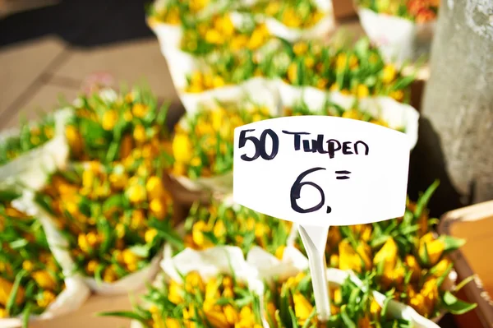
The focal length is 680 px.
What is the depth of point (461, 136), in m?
0.913
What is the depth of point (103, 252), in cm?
96.9
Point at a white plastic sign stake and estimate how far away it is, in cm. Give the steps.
Position in the image: (320, 178)
Endpoints: (235, 167), (406, 190)
Size in pixels = √((406 − 235)² + (190 − 167)²) = 173 px
Real size ≈ 17.0 cm
Distance = focal length × real size / size in pixels = 680 × 17.0 / 173 = 66.8 cm
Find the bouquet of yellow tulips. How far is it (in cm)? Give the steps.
Position in the image: (402, 258)
Endpoints: (331, 227), (474, 306)
Size in pixels = √((474 − 331)² + (306 − 227)²) = 163 px
Real size ≈ 20.0 cm
Distance = focal length × real size / size in pixels = 680 × 20.0 / 163 = 83.4 cm
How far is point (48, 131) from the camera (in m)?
1.170
